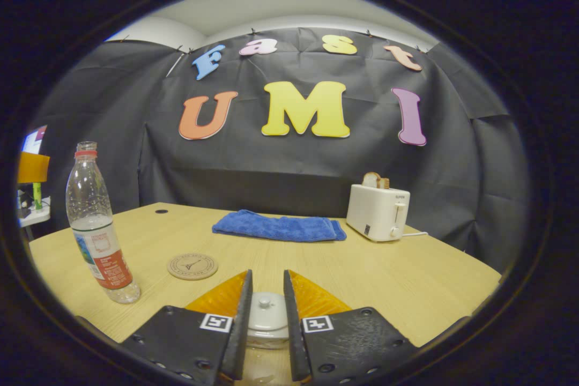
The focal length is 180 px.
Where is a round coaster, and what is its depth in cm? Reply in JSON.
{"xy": [192, 266], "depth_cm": 27.3}
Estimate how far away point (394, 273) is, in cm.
25.3
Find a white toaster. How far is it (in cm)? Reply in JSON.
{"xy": [378, 205], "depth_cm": 40.7}
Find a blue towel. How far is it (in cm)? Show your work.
Pixel: (242, 223)
Endpoints: (219, 221), (344, 232)
Size in pixels = √((344 - 219)² + (232 - 221)²) = 125 px
True size ≈ 37.0 cm
Distance from the camera = focal length · true size / size in pixels = 180 · 37.0 / 125 = 53.3 cm
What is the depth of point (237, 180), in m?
0.749
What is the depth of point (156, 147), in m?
0.768
